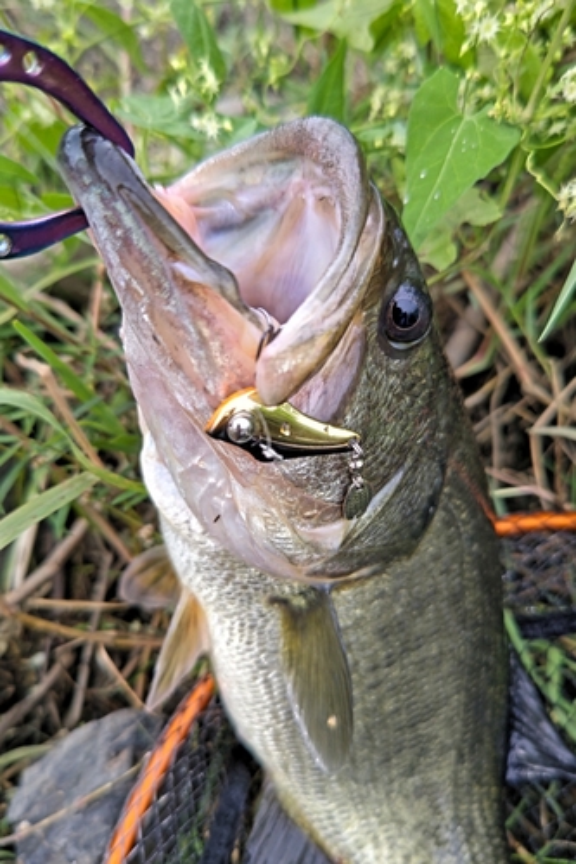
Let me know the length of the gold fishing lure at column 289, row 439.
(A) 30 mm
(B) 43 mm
B
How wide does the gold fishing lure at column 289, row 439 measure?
13 mm.
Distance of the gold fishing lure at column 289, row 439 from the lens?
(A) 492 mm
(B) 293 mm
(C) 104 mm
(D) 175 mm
B
